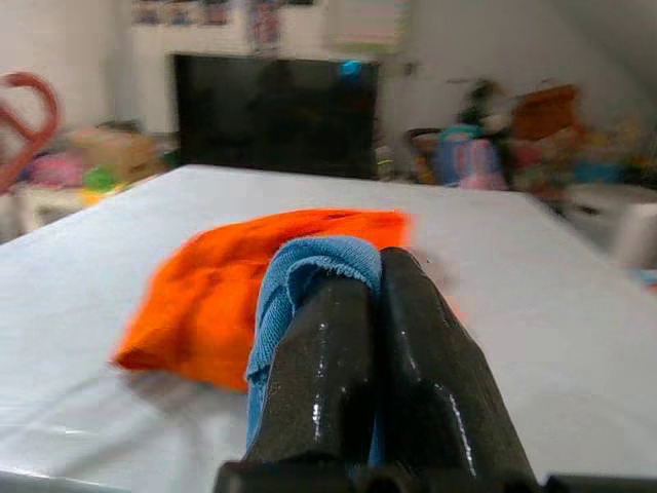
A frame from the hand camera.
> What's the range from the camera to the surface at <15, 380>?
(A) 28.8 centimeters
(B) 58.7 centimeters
A
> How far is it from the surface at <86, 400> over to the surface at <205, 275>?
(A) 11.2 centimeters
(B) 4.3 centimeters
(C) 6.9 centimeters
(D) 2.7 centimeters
A
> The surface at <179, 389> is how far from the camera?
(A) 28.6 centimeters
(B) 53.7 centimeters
A
